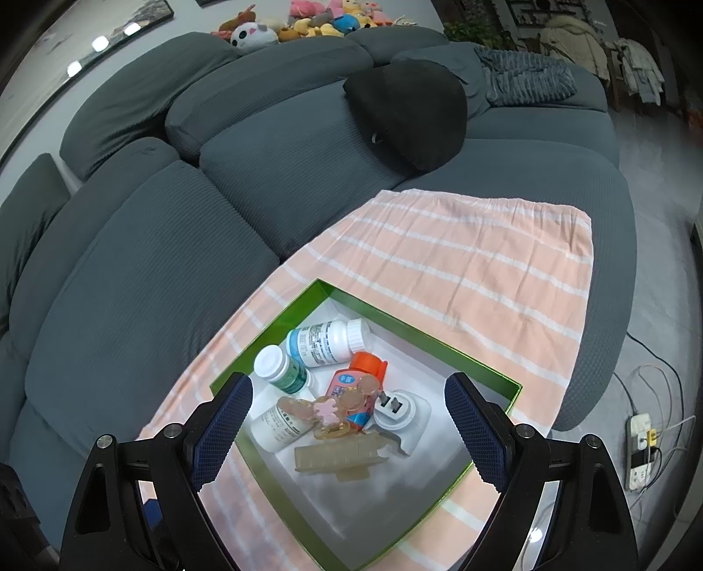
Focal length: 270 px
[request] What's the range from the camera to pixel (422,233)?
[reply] Its depth is about 40.4 centimetres.
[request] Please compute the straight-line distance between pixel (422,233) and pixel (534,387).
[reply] Roughly 28.0 centimetres in a straight line.
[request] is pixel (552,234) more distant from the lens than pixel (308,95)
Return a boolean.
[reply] false
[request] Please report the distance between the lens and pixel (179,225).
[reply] 38.7 centimetres.
